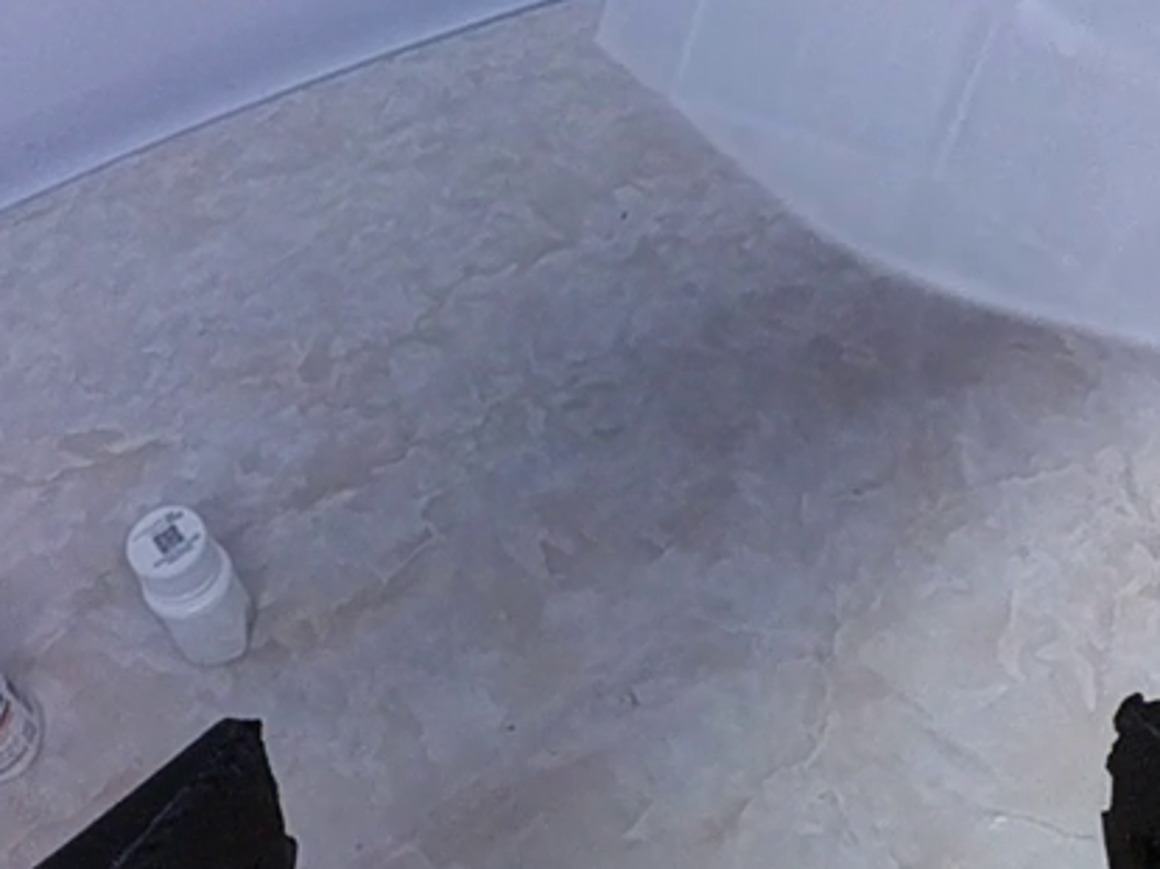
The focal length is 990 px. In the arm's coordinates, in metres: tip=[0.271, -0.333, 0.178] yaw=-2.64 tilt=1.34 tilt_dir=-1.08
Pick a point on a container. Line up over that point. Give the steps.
Container: at (1044, 149)
Going straight down, the gripper lands: below the picture
Offset right in the picture ≈ 0.014 m
Offset up in the picture ≈ -0.002 m
Picture right, in the arm's axes = (cos(yaw), sin(yaw)) = (cos(-2.64), sin(-2.64)) = (-0.877, -0.481)
Picture up, in the arm's axes = (-sin(yaw), cos(yaw)) = (0.481, -0.877)
Move = offset right * picture right + offset up * picture up = 0.014 * (-0.877, -0.481) + (-0.002) * (0.481, -0.877) = (-0.013, -0.005) m
Goal = tip + move = (0.271, -0.333) + (-0.013, -0.005) = (0.258, -0.338) m
Length of the move = sqrt((-0.013)^2 + (-0.005)^2) = 0.014 m
Lined up already (within 0.02 m)? 0.014 < 0.02, so yes
